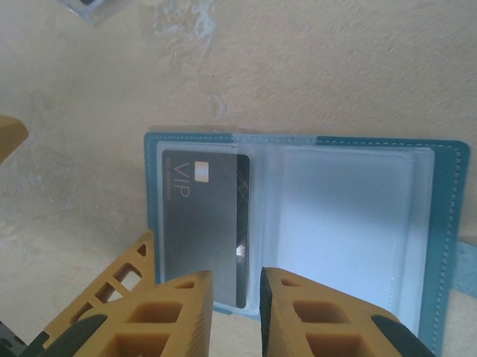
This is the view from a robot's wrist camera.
**In the camera's view, shifting the gripper which way, right or left, would narrow the sideways gap to the wallet?**
Right

**To approach the dark credit card at (204, 184) from the side facing the wallet, do I come in from the right or left, in the camera view?**
Right

